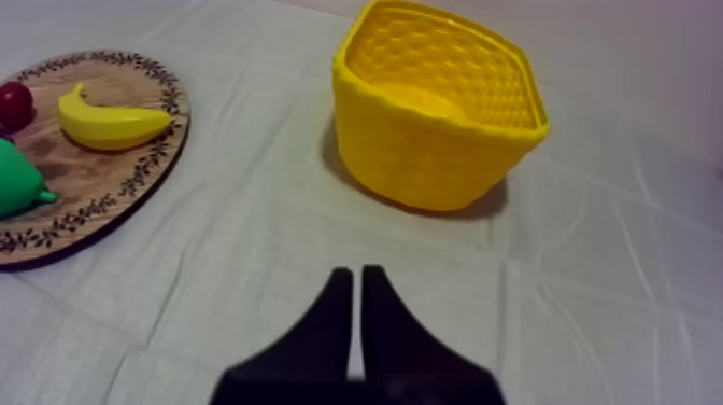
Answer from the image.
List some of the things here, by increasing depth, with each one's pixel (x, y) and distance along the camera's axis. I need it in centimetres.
- round wooden tray: [96, 192]; 28.5 cm
- yellow toy banana: [96, 127]; 29.8 cm
- yellow basket: [434, 107]; 46.8 cm

